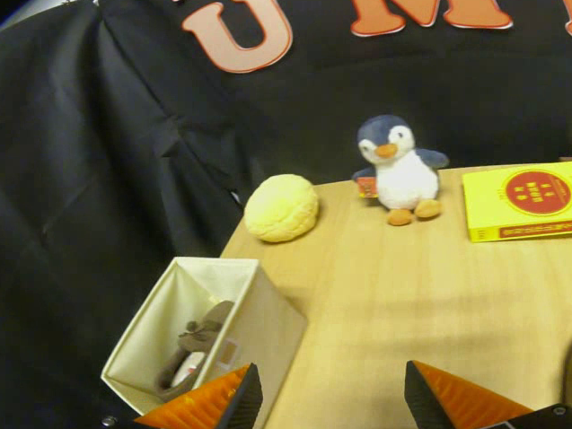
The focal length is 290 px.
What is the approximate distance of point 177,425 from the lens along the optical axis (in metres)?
0.076

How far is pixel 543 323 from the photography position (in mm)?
255

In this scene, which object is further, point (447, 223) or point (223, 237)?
point (223, 237)

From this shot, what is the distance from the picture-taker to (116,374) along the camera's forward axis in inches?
13.13

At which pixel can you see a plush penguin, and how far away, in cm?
(399, 170), 50.0 cm

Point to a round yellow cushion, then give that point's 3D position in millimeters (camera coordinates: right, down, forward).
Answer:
(282, 207), at (-8, -16, 585)

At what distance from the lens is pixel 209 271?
0.420m

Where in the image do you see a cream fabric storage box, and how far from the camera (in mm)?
[263,324], 338 mm

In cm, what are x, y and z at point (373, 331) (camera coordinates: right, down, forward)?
(12.3, 19.4, 38.1)

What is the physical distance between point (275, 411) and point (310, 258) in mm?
329

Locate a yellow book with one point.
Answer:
(532, 200)

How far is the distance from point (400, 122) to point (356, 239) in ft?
0.881

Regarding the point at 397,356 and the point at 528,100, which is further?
the point at 528,100

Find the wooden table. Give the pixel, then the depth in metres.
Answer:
(411, 309), 0.382 metres

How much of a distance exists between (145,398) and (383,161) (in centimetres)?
59.7

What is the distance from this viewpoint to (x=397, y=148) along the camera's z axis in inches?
18.52

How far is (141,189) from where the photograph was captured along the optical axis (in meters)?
0.895

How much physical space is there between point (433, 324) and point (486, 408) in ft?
1.061

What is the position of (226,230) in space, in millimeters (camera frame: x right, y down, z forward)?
(-225, 64, 1099)

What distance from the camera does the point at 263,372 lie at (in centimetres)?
32.6

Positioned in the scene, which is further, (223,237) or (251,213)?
(223,237)

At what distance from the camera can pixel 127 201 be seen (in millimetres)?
839
